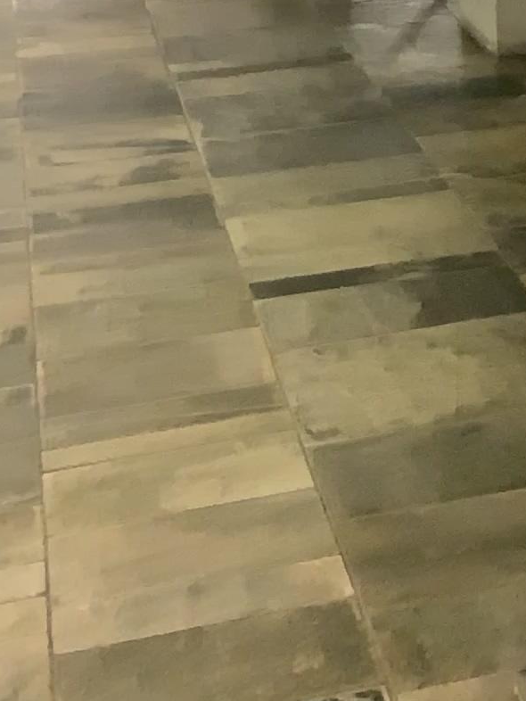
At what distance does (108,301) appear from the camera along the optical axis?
3.09 meters

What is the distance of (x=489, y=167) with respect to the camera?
3.60m

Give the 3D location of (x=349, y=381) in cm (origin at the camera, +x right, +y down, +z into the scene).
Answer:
(17, 6, 276)

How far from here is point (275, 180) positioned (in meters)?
3.59

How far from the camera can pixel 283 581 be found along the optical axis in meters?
2.27

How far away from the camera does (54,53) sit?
14.8 feet

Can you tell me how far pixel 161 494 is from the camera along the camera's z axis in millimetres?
2489

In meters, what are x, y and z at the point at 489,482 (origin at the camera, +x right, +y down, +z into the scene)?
(0.39, 0.22, 2.45)

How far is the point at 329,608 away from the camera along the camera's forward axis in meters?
2.20

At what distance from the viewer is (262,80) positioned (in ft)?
13.9

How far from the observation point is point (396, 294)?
3041 mm

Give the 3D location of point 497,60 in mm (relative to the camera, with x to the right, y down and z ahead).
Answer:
(716, -888, 4287)
